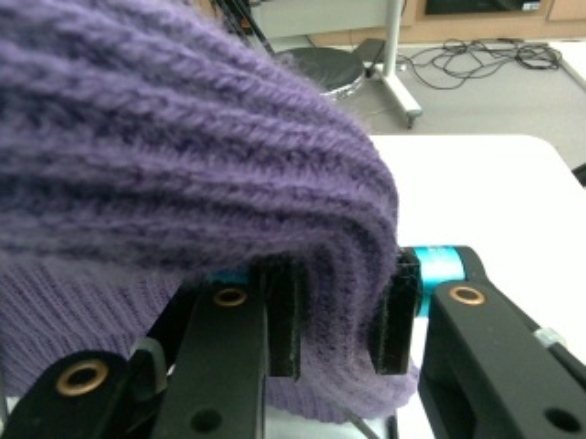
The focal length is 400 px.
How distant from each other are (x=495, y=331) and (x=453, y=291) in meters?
0.012

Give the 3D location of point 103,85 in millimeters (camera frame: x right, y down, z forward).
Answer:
(-30, -21, 62)

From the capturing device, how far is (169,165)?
7.1 centimetres

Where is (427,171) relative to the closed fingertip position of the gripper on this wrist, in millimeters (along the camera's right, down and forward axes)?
(118, -51, 256)

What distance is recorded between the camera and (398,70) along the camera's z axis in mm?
2087

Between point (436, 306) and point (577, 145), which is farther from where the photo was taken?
point (577, 145)

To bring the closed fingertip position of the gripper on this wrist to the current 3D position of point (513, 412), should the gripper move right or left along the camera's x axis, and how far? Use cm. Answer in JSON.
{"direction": "right", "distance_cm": 2.1}

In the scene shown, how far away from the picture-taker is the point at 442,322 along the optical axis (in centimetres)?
6.9

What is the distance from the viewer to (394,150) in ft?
1.301

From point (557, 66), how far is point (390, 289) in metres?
2.429

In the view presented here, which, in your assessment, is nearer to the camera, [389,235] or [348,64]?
[389,235]

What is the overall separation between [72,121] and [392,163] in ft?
1.133

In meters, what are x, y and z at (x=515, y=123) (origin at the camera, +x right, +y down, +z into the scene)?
(0.903, -0.391, 1.633)

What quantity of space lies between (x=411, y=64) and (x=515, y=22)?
26.48 inches

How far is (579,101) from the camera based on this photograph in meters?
1.732

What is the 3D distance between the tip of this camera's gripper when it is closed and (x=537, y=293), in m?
0.221

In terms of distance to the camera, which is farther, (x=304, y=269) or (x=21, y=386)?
(x=21, y=386)

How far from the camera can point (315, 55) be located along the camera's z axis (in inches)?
45.52

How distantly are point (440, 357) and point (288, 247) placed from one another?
0.110 feet

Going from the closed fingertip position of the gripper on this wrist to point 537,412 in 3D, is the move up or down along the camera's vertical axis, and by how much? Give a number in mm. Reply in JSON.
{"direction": "down", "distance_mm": 17}

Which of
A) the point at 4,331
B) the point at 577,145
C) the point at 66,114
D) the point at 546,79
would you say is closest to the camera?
the point at 66,114

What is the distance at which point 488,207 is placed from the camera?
12.97 inches

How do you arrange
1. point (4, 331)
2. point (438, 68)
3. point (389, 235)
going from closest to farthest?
point (389, 235) → point (4, 331) → point (438, 68)

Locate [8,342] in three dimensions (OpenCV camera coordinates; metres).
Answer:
(-0.088, 0.038, 0.119)

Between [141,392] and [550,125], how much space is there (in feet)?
6.274

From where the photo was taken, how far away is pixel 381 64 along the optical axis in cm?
195.5

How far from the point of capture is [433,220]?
1.041 ft
